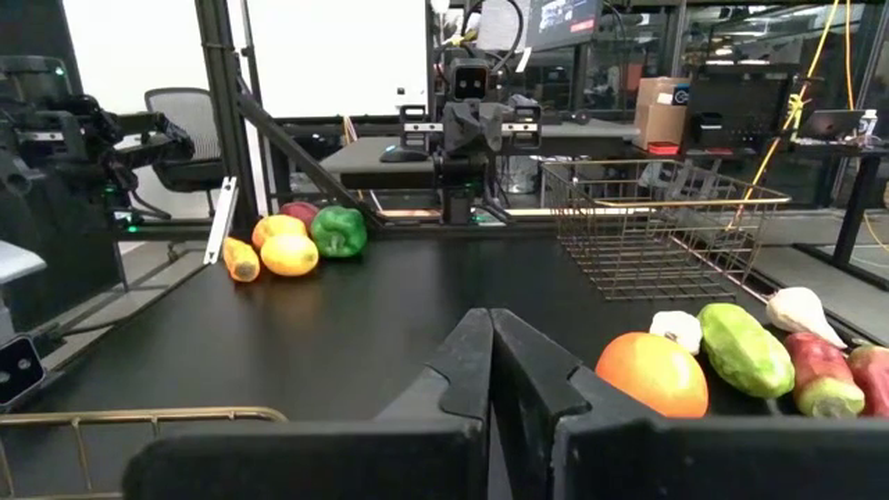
Prompt: If the red pepper at pixel (863,360) were pushed directly away from the centre of the photo, which way would it move in the image, right or left?
Response: right

Prompt: A stop to keep the red pepper at pixel (863,360) from being shoved away by the gripper should go on which side of the red pepper at pixel (863,360), right or left, in the camera's view?
Response: right

